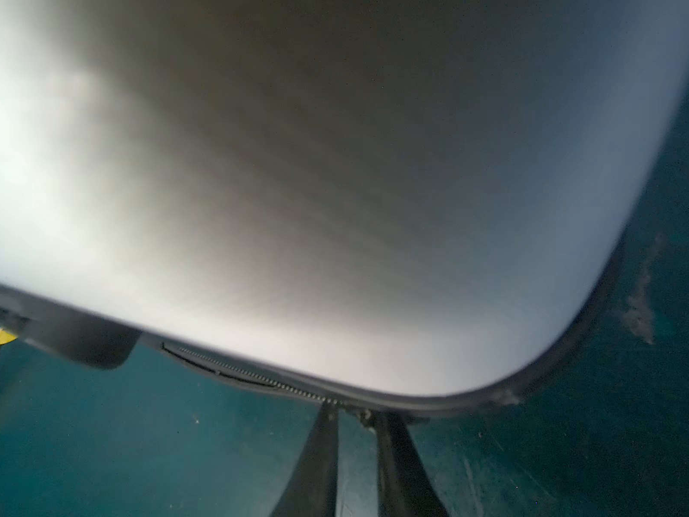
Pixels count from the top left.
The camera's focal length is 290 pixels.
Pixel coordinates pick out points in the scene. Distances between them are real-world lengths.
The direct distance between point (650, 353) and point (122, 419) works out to 409 mm.
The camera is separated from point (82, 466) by 297 mm.
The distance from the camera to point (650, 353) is 140 mm.
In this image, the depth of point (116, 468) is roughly 275 mm.
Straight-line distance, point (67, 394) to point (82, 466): 98 mm.
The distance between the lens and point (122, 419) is 295 mm.
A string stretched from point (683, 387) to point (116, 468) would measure 404 mm.
